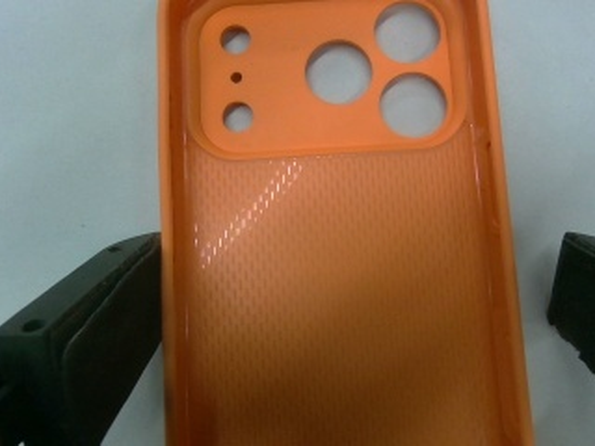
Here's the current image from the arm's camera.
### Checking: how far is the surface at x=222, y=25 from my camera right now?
103 mm.

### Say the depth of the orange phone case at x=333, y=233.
87 mm.

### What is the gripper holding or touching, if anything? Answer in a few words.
Possibly touching an orange phone case.

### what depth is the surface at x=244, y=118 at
95 mm.

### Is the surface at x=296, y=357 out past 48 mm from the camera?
Yep.

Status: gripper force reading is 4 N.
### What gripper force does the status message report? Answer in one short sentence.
The reported gripper force is 4 N.

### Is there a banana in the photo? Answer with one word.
No

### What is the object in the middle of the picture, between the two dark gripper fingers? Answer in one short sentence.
It is an orange phone case.

